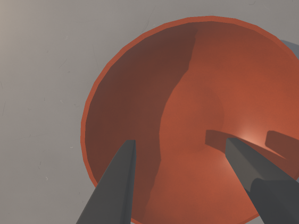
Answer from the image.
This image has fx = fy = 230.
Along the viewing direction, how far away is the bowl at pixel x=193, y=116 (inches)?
7.9 inches
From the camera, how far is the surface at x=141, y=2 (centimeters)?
17.4 centimeters
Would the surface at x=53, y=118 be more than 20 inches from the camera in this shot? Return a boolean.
false
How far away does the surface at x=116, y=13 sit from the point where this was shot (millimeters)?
175 millimeters
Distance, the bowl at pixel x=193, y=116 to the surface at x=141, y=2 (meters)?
0.102 meters
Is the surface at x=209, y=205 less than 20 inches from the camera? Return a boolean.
true
